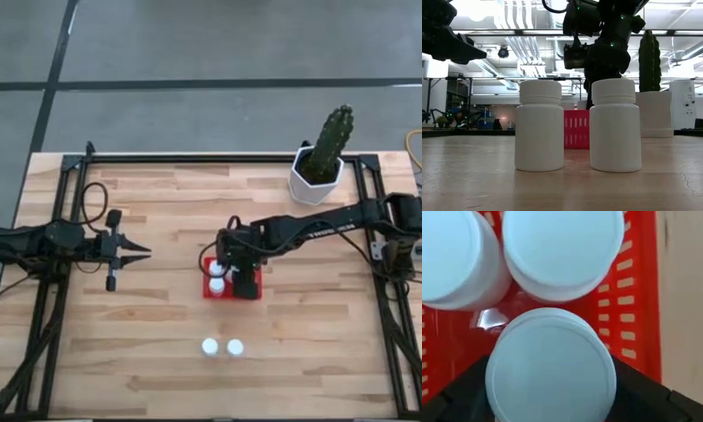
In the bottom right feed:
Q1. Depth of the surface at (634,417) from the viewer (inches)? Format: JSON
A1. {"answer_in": 3.1}

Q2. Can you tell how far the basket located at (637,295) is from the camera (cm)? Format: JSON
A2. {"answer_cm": 11.3}

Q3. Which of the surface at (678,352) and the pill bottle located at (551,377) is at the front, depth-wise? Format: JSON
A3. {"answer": "pill bottle located at (551,377)"}

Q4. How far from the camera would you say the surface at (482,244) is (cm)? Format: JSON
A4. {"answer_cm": 8.8}

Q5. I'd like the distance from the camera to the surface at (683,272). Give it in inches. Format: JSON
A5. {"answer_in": 6.4}

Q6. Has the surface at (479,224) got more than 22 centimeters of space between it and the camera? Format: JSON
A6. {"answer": false}

